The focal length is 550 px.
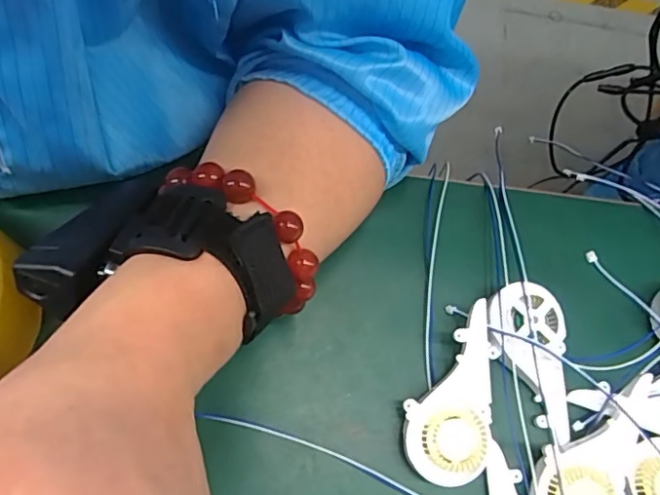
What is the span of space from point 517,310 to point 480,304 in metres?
0.02

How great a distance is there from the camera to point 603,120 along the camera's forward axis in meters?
1.07

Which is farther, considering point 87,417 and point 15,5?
point 15,5

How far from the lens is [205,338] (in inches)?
8.26

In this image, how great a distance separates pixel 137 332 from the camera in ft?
0.61

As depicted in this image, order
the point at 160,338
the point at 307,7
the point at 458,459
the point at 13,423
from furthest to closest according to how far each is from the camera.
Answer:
the point at 458,459 > the point at 307,7 > the point at 160,338 > the point at 13,423

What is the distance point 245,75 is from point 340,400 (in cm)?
17.8

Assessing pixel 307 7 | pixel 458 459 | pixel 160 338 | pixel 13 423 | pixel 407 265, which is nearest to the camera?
pixel 13 423

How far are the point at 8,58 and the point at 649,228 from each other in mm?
354

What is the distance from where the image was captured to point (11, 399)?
0.537 ft

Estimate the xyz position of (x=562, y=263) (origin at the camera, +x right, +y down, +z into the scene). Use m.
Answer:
(0.133, 0.009, 0.311)

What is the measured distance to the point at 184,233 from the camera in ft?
0.70

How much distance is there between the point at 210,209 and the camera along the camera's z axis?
0.731ft

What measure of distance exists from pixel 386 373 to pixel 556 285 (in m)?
0.11

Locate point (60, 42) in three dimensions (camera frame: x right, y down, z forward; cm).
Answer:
(-10.1, -7.7, 21.4)

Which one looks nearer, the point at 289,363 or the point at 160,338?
the point at 160,338

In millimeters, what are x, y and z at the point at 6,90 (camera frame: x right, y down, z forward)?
(-128, -62, 225)

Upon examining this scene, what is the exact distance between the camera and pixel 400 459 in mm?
285

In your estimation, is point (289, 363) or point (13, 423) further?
point (289, 363)

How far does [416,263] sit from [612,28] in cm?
136.9

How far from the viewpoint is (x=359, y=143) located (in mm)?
260

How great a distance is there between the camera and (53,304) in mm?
235

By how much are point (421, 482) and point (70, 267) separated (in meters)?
0.20
